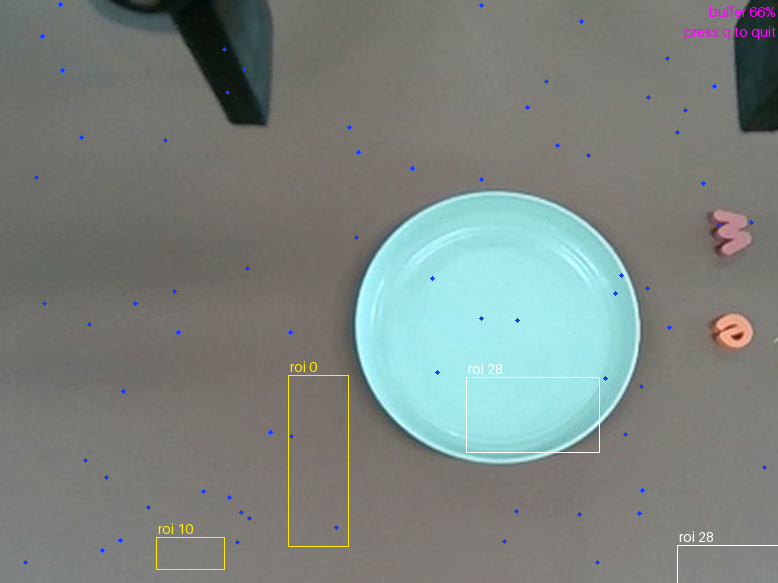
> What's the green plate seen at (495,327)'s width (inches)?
roughly 7.9 inches
